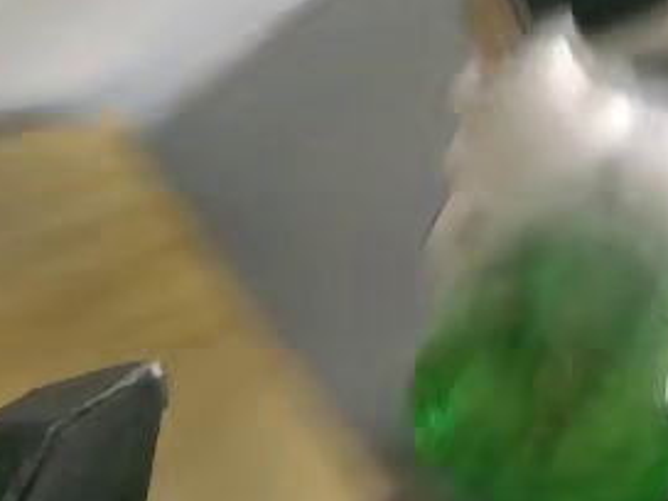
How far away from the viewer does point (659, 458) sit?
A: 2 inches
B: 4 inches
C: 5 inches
C

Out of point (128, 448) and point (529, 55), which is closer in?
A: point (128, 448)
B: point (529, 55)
A

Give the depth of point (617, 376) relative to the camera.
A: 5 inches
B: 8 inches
A

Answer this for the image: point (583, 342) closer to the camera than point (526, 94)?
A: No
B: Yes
B

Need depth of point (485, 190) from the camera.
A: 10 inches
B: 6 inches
B

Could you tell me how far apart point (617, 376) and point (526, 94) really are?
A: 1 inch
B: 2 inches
B

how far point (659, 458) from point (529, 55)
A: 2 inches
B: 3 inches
B

